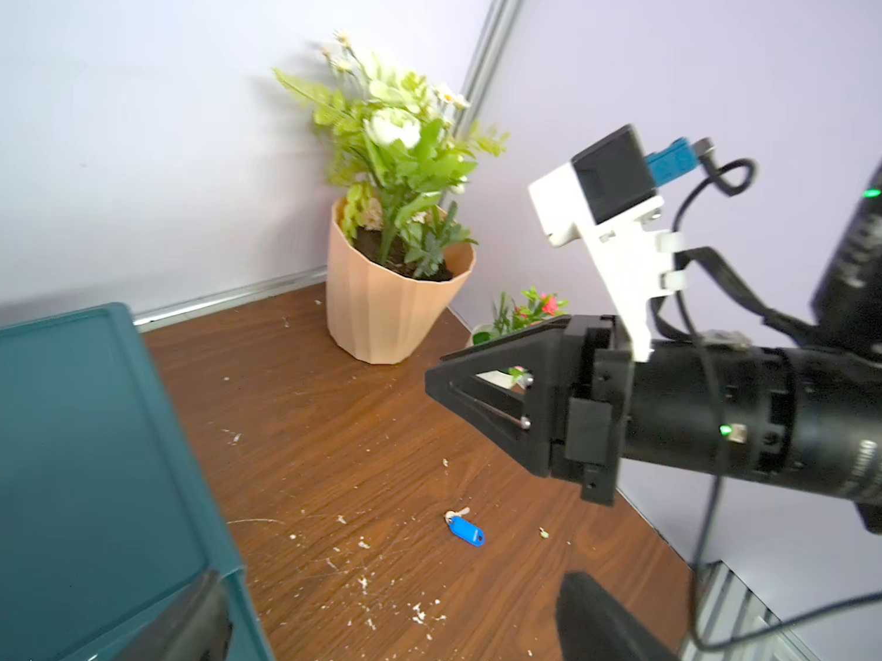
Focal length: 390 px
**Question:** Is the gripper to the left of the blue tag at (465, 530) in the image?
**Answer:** Yes

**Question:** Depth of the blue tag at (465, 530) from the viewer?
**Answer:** 49.4 cm

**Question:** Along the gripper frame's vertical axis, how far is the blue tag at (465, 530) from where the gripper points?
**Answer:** Down by 31.9 cm

